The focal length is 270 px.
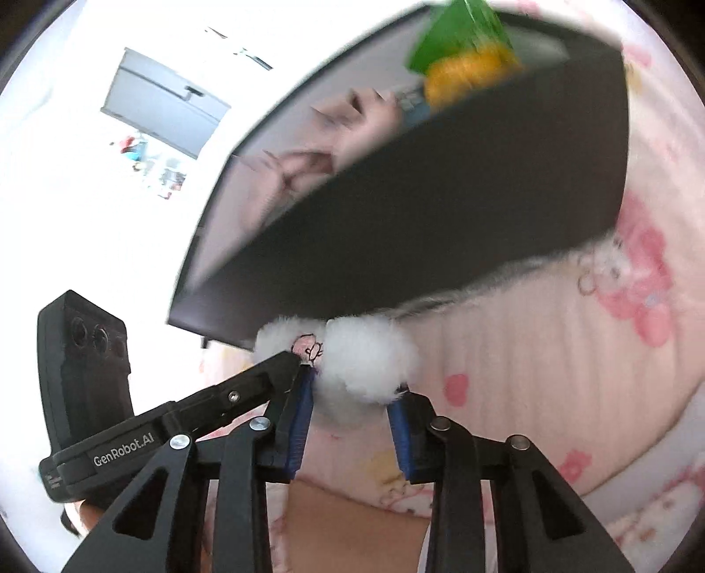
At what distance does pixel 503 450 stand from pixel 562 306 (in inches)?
3.26

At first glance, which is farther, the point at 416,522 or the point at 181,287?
the point at 181,287

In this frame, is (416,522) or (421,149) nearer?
(421,149)

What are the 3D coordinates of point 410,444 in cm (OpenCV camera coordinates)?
(1.7, 4.1, 6.9)

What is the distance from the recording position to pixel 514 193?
77mm

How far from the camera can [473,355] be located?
0.421 ft

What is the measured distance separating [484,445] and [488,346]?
2.78 inches

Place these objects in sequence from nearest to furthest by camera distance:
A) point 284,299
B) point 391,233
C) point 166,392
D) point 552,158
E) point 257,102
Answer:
point 552,158, point 391,233, point 284,299, point 166,392, point 257,102

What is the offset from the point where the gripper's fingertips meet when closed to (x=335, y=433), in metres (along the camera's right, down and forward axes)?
(-0.010, 0.056, 0.044)

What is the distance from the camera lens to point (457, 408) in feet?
0.41

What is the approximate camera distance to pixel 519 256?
4.31 inches

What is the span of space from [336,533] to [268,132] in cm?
37.8

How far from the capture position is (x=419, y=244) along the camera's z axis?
0.339 feet

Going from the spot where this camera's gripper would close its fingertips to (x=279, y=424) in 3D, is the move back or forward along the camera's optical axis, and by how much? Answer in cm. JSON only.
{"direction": "back", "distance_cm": 5.2}

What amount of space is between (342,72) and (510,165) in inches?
9.21

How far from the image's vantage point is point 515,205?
0.08 m

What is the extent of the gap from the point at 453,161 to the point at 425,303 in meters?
0.09

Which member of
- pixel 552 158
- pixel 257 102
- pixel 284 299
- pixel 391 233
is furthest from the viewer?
pixel 257 102

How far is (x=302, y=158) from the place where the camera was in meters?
0.20

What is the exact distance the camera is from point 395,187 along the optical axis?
78 millimetres

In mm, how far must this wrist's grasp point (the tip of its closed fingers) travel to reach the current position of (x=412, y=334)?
47

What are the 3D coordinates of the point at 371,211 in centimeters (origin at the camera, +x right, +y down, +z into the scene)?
(0.8, -3.0, 8.7)

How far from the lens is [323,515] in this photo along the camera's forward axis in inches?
5.88

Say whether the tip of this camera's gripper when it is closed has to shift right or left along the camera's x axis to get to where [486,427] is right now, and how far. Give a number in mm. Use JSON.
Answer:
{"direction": "right", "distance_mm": 67}

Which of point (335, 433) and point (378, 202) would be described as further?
point (335, 433)

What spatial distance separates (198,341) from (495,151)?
16.42 inches

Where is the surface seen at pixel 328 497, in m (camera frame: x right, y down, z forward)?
(-0.014, 0.140, 0.157)
